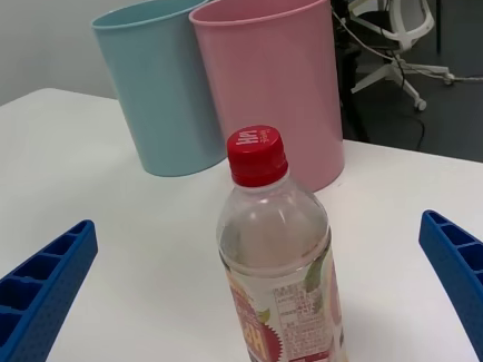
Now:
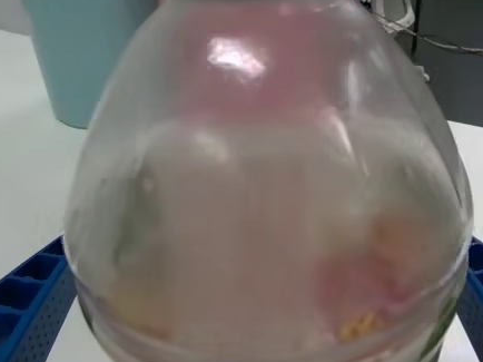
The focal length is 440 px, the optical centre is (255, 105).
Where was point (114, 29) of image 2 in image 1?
[182, 111]
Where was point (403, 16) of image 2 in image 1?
[422, 22]
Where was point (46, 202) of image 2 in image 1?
[154, 230]
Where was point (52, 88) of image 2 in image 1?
[142, 151]
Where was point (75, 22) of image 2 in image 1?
[156, 110]
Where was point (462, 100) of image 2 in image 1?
out of view
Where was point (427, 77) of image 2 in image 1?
[453, 76]
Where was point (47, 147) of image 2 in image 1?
[144, 192]
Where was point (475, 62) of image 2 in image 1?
out of view
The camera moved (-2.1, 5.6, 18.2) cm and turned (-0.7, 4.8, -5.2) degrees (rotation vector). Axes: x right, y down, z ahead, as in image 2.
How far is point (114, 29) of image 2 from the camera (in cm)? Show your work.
Same point in image 1: (182, 111)
Lens distortion: small
Corrected for the turn = (182, 111) rotated by (0.7, -4.8, 5.2) degrees = (144, 97)
Parallax in y = 97 − 29 = 68 px
Pixels from centre = 97 − 105 = -8 px
Depth = (focal length × move down − pixels from centre × move ahead) / parallax = (440 × 5.6 − (-8) × 18.2) / 68 = (2464 − (-145.6)) / 68 = 2609.6 / 68 = 38.4 cm
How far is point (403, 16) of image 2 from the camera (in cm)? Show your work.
Same point in image 1: (422, 22)
Lens distortion: small
Corrected for the turn = (422, 22) rotated by (0.7, -4.8, 5.2) degrees = (388, 32)
Parallax in y = 32 − 16 = 16 px
Pixels from centre = 32 − 105 = -73 px
Depth = (focal length × move down − pixels from centre × move ahead) / parallax = (440 × 5.6 − (-73) × 18.2) / 16 = (2464 − (-1328.6)) / 16 = 3792.6 / 16 = 237.0 cm
